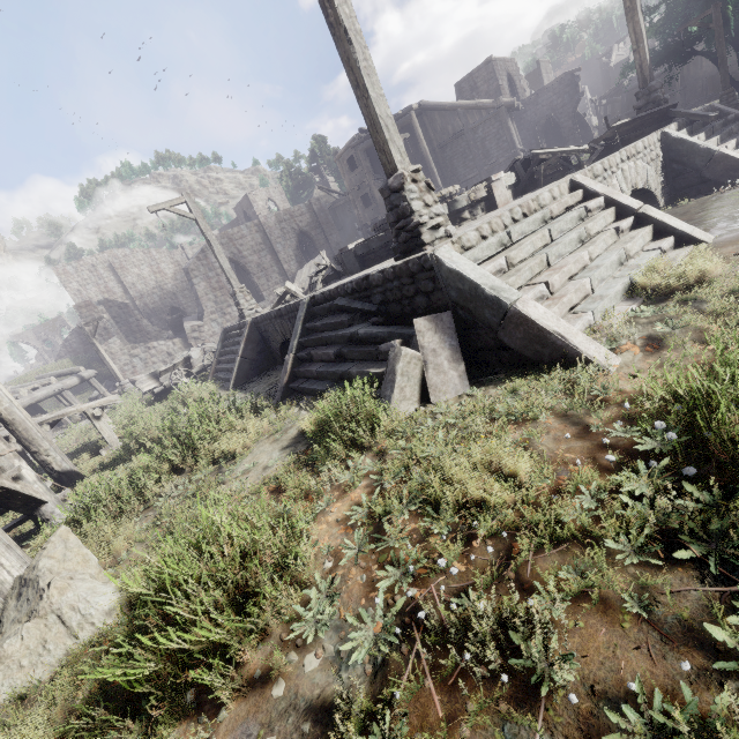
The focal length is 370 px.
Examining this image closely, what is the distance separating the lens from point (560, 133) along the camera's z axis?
36938 mm

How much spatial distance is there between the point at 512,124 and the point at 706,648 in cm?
3251

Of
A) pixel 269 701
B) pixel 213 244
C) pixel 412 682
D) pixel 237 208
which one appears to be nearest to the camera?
pixel 412 682

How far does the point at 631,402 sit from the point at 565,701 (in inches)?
97.1

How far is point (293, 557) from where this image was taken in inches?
117

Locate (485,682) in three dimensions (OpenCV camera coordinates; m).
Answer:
(0.53, 1.44, 1.70)

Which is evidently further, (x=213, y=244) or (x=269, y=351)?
(x=213, y=244)

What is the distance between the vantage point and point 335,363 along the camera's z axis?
253 inches

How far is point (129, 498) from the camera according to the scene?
16.8 ft

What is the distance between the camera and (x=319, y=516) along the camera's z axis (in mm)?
3414

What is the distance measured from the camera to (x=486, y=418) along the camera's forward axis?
3715 mm

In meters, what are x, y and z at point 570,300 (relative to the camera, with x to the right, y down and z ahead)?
(2.46, -0.84, 4.51)

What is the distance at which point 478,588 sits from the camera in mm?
2047

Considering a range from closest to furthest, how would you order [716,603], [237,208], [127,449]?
[716,603] → [127,449] → [237,208]

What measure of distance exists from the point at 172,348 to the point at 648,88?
27909 mm

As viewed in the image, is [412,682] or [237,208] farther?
[237,208]

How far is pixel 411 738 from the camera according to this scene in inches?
62.3

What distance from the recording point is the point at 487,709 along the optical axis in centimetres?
161

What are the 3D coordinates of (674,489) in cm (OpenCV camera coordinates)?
(185, 73, 224)

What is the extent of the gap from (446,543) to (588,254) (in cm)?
472

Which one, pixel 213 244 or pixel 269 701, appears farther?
pixel 213 244

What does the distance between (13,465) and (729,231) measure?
11549 millimetres

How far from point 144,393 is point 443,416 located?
15018 mm
